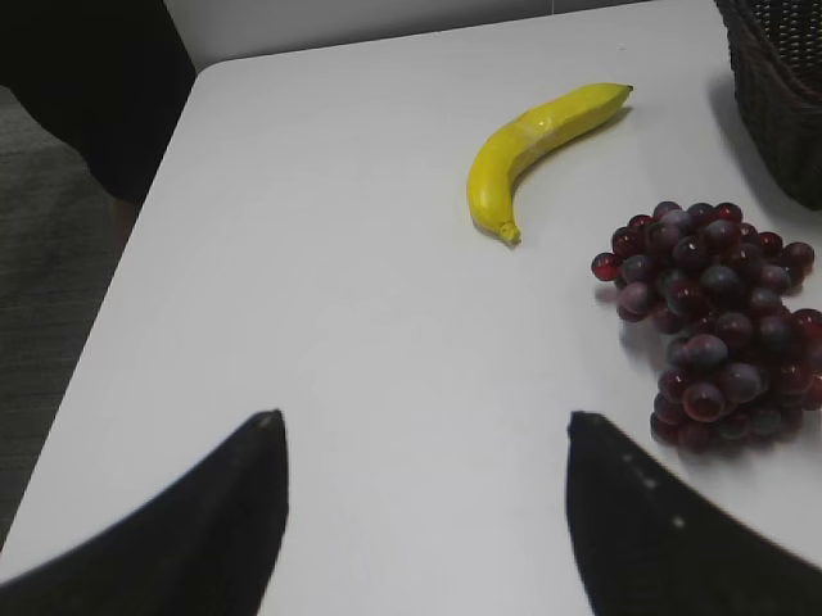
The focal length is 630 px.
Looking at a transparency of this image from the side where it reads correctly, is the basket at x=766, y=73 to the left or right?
right
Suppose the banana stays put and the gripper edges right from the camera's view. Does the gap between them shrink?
yes
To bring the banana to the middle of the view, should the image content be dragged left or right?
left
